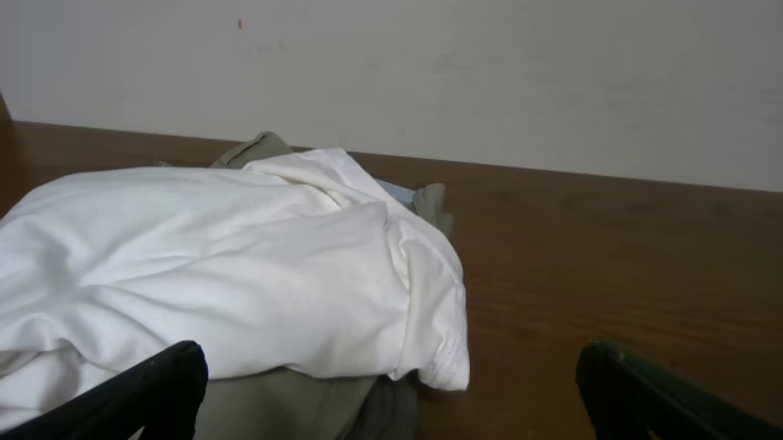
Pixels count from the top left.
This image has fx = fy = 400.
How far back from the lens is the white garment at pixel (267, 262) in metres? 0.213 metres.
Lateral shift needed to align the end effector with the white garment at pixel (267, 262) in metres? 0.068 metres left.
